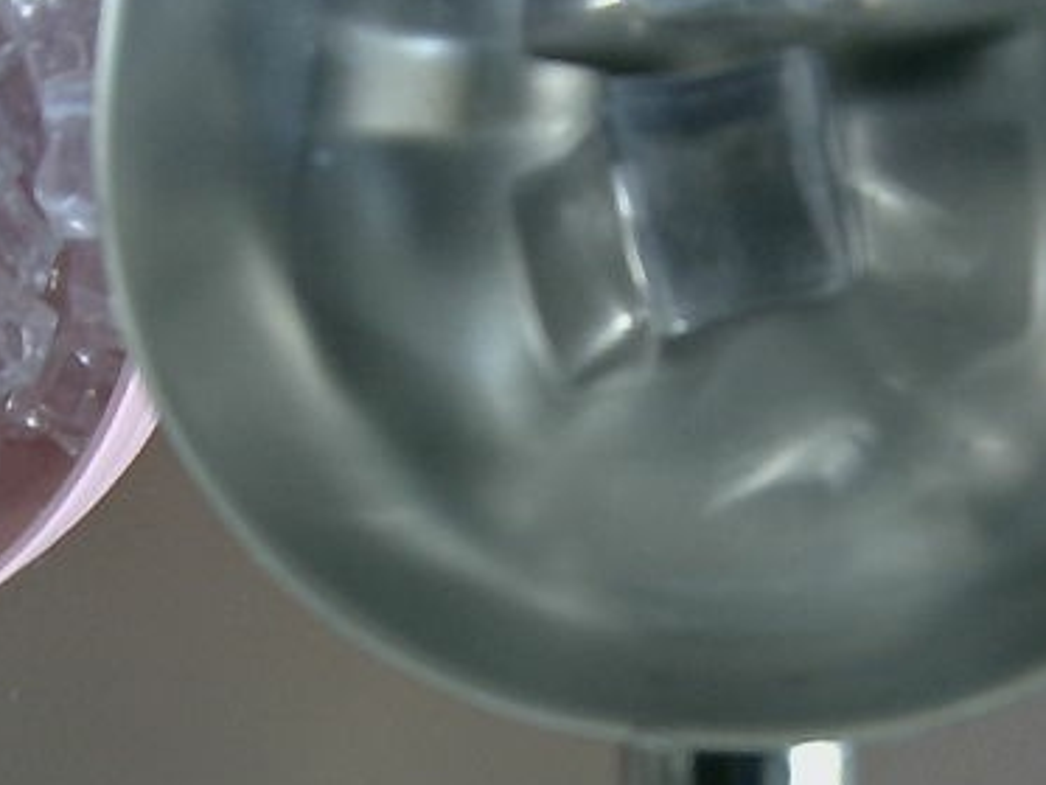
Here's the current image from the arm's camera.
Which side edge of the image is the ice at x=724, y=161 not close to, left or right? left
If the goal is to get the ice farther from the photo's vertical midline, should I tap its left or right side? left
